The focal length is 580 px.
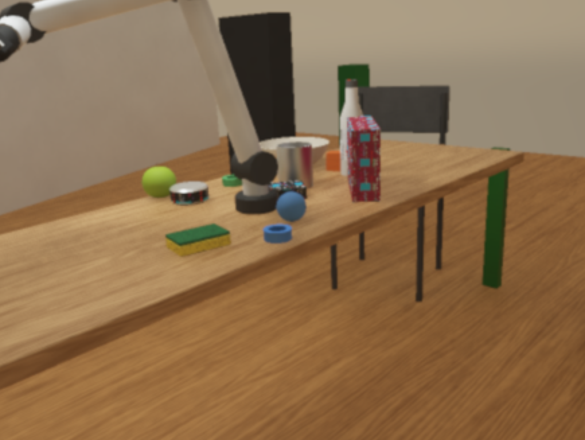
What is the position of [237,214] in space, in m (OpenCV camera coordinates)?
(-0.112, -0.011, 1.171)

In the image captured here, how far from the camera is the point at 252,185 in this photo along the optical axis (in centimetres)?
116.2

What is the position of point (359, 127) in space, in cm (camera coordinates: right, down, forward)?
(13.9, -19.3, 120.8)

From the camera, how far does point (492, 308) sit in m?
2.345

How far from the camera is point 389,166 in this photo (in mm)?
1545

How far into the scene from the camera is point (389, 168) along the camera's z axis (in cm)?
151.3

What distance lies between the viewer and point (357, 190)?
121.0 centimetres

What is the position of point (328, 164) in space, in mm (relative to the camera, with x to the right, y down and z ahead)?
(95, -145, 1518)

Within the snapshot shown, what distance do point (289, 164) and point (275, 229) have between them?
332 millimetres

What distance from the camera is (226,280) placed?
87.3cm

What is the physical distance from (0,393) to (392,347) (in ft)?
4.412

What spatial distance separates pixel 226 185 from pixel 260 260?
51.5cm

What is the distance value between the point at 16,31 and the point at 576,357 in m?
1.908

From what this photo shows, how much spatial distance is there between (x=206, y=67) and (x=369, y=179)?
397mm

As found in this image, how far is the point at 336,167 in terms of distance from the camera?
1.510 meters

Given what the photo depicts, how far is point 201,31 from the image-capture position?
1025 mm

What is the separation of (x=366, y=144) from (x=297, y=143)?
9.80 inches

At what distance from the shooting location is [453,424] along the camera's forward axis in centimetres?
165.8
